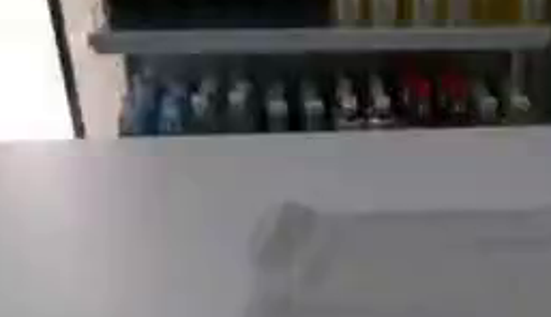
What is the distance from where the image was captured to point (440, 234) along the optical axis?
486 millimetres

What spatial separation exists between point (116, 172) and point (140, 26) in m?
0.845

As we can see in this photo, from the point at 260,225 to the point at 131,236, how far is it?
8.9 centimetres

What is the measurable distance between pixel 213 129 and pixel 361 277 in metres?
1.050

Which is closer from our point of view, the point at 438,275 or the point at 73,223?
the point at 438,275

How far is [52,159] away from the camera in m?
0.655

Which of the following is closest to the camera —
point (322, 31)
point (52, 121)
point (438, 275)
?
point (438, 275)

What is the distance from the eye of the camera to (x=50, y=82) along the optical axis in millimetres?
2134

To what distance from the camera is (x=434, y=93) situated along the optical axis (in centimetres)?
147.2

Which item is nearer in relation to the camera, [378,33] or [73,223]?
[73,223]

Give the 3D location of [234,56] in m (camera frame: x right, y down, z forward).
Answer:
(-0.084, -0.222, 1.653)

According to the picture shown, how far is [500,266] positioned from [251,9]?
3.462 feet

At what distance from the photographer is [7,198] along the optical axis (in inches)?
22.94

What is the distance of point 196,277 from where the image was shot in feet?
1.495

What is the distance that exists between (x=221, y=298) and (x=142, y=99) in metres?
1.180

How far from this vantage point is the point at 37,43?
209.6 cm

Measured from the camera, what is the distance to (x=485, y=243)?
0.473 metres

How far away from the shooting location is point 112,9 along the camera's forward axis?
1.438 m

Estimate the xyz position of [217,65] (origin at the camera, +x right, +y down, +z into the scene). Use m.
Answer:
(-0.122, -0.202, 1.651)

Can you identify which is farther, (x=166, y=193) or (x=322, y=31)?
(x=322, y=31)

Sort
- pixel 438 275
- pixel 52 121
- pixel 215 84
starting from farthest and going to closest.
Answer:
pixel 52 121 → pixel 215 84 → pixel 438 275

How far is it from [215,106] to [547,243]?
41.81 inches

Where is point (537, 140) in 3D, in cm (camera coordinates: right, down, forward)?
(24.4, -1.8, 64.3)
